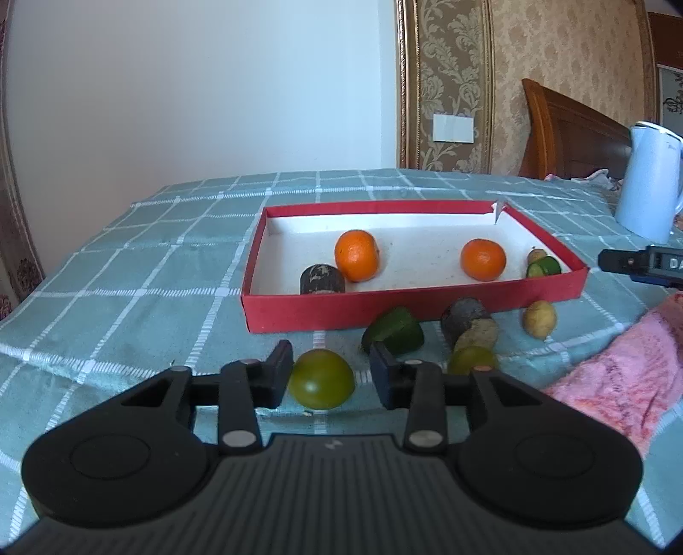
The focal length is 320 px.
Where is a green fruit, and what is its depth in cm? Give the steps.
Pixel: (321, 380)
Opposite edges: (294, 398), (346, 361)
Apparent span = √((346 - 294)² + (398 - 361)²) = 64 px
True span ≈ 3.3 cm
Depth = focal length · true span / apparent span = 320 · 3.3 / 64 = 16.5 cm
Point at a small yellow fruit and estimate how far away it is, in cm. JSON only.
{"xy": [539, 319], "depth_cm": 19.7}
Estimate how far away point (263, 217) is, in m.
0.344
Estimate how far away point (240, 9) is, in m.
0.634
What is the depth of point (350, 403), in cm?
17.0
